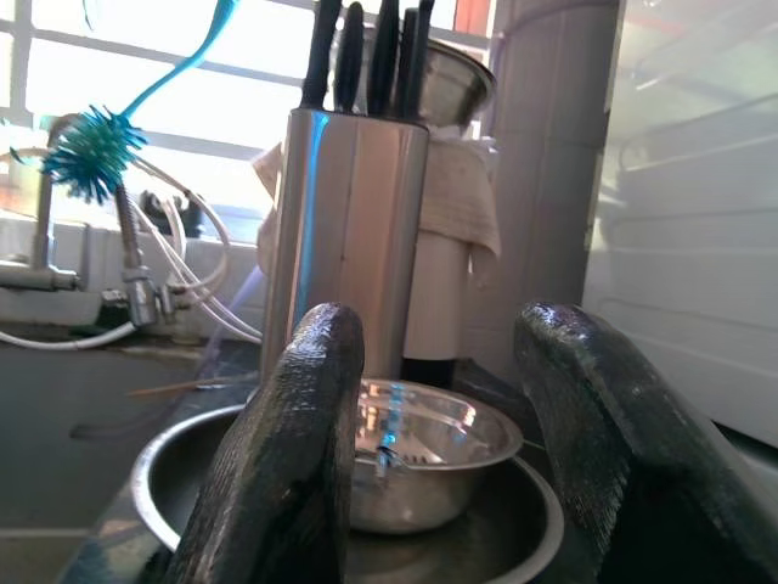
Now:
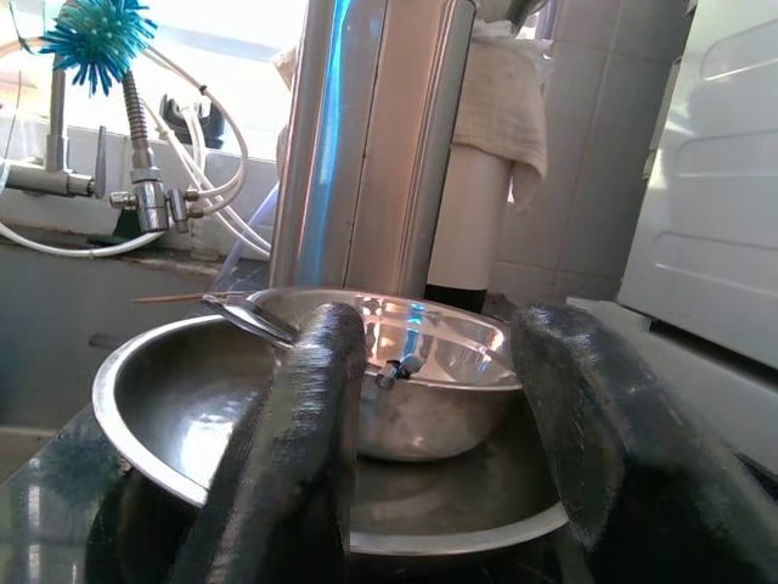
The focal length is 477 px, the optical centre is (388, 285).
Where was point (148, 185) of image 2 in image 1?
[139, 283]
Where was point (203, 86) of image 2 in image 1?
[188, 190]
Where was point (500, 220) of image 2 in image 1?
[462, 295]
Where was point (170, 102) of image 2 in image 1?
[150, 196]
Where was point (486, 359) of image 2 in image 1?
[462, 432]
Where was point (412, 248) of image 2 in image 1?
[388, 335]
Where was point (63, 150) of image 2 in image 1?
[49, 248]
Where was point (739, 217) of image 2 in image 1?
[665, 286]
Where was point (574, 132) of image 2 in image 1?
[522, 208]
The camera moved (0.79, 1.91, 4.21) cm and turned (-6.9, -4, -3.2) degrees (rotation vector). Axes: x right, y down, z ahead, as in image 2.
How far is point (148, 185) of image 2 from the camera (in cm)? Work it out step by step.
In image 1: (139, 283)
Lens distortion: small
Corrected for the turn = (139, 283) rotated by (6.9, 4, 3.2) degrees = (180, 214)
Shift in x = 180 - 148 = 32 px
Pixels from centre = 180 - 388 = -208 px
Depth = (focal length * move right - pixels from centre * move ahead) / shift = (477 * 0.79 - (-208) * 4.21) / 32 = (376.83 - (-875.68)) / 32 = 1252.51 / 32 = 39.1 cm
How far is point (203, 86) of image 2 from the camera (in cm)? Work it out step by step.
In image 1: (188, 190)
Lens distortion: small
Corrected for the turn = (188, 190) rotated by (6.9, 4, 3.2) degrees = (227, 122)
Shift in y = 122 - 86 = 36 px
Pixels from centre = 122 - 285 = -163 px
Depth = (focal length * move down - pixels from centre * move ahead) / shift = (477 * 1.91 - (-163) * 4.21) / 36 = (911.07 - (-686.23)) / 36 = 1597.3 / 36 = 44.4 cm
